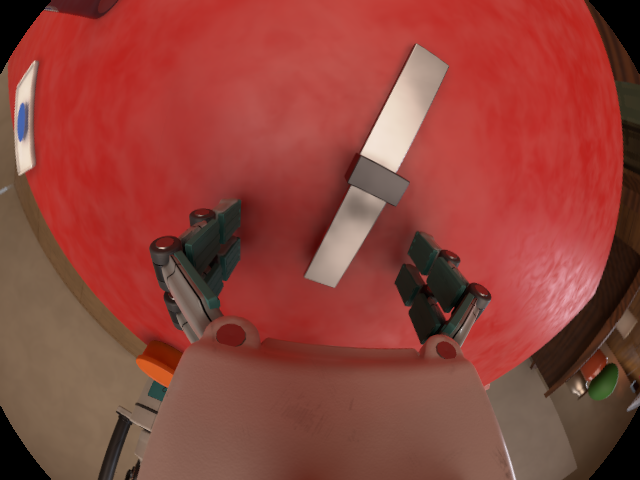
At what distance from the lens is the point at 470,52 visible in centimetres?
8.8

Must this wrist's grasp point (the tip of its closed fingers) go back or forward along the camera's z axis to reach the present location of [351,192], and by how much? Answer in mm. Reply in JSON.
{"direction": "back", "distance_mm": 22}

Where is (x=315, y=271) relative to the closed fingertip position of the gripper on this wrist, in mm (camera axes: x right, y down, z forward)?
(-7, 19, 6)

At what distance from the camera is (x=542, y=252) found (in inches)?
6.67

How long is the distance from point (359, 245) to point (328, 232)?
0.02 meters

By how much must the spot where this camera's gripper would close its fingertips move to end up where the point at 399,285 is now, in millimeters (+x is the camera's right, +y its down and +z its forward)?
(56, 30, 5)

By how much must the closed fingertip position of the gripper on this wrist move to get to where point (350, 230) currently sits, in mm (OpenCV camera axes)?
(15, -10, -10)

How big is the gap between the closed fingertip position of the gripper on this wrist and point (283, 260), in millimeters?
42

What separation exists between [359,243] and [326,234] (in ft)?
0.08

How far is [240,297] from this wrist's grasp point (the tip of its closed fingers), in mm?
104

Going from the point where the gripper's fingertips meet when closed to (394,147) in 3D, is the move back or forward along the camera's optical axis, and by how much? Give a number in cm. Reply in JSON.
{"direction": "back", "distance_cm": 2.4}

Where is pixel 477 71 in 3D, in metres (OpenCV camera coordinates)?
(0.117, -0.125, 0.095)

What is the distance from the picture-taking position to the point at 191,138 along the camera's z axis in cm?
12.4

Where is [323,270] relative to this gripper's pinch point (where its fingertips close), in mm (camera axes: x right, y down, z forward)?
(-2, 18, 5)

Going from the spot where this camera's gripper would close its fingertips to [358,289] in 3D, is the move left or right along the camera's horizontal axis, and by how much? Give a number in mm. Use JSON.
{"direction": "right", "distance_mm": 30}

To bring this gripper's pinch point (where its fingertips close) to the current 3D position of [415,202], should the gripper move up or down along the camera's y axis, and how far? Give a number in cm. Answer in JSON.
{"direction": "up", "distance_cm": 3.1}

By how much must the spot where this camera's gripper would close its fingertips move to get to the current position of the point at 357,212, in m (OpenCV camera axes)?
(0.019, -0.021, -0.016)

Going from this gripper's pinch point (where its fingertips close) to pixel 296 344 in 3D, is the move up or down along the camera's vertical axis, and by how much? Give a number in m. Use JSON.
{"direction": "down", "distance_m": 0.024}

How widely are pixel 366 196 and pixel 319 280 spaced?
0.230 ft

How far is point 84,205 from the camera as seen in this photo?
0.467 ft
